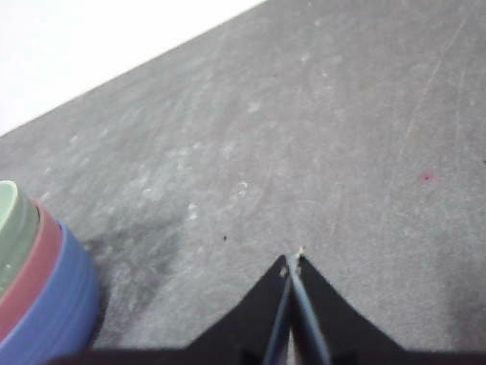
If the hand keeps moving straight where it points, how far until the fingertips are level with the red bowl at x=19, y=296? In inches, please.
4.0 inches
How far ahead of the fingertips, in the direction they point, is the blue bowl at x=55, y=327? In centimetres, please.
11.0 centimetres
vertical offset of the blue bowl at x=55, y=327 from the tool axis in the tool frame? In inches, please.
down: 4.5 inches
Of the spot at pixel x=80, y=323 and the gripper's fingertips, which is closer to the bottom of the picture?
the spot at pixel x=80, y=323
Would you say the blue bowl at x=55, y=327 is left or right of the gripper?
left
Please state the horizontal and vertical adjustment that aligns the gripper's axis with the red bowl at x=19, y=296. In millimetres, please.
left: 162 millimetres / down: 84 millimetres
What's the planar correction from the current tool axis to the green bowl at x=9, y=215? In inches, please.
left: 6.8 inches / down: 1.6 inches
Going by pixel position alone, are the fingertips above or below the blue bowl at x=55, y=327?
above
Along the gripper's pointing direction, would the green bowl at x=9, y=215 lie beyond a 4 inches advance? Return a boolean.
true
